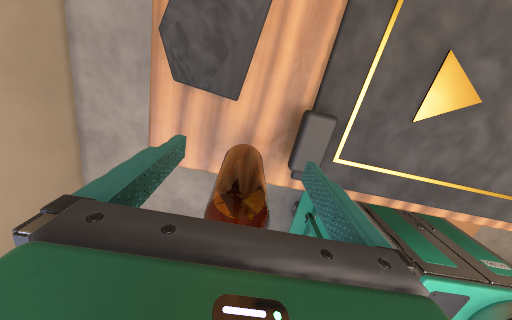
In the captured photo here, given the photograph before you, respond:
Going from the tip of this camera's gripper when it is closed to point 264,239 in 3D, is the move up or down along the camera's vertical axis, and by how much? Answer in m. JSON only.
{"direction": "down", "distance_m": 0.031}

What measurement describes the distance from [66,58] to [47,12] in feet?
0.586

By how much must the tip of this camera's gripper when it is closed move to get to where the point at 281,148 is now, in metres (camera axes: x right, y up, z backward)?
(0.055, 0.019, -0.130)

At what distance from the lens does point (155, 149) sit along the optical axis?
14.9 centimetres

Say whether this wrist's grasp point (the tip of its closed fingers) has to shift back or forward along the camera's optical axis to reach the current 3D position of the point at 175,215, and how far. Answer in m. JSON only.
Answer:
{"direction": "back", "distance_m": 0.134}

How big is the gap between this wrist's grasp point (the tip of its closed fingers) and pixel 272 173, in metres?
0.156

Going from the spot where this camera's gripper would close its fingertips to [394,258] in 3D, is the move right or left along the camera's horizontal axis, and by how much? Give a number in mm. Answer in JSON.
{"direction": "right", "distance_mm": 67}

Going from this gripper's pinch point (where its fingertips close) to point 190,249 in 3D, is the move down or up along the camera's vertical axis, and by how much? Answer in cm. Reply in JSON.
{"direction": "down", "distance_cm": 2.9}

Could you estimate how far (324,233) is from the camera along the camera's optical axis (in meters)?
1.090

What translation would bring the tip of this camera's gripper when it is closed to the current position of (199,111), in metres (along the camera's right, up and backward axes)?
(-0.081, 0.077, -0.104)

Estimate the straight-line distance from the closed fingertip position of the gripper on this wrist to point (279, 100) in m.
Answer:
0.145

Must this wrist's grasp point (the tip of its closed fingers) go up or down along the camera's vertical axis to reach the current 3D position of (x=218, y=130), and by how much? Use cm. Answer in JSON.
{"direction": "up", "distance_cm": 4.8}

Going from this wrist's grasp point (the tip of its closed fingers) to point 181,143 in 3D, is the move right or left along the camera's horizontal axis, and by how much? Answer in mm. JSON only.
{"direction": "left", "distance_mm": 60}

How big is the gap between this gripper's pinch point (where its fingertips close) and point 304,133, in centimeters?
12.2

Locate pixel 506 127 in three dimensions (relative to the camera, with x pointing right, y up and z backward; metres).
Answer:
(0.412, 0.053, -0.319)

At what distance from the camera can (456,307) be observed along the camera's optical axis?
0.470 m

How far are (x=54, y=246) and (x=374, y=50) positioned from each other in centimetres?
36.0

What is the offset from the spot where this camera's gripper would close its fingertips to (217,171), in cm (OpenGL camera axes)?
(-6.0, -2.2, -14.4)

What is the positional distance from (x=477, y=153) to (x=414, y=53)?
219 millimetres

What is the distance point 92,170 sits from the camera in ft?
3.796
